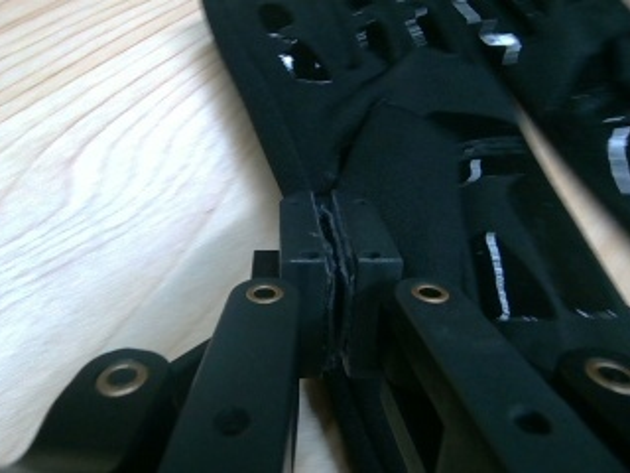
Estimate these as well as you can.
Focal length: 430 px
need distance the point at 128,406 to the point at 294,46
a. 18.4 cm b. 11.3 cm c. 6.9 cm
b.
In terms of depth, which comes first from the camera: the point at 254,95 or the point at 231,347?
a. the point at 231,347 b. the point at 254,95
a.
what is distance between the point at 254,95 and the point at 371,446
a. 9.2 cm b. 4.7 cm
a.
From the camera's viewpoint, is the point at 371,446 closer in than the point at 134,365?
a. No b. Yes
a.
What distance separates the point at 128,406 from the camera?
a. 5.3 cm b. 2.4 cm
a.
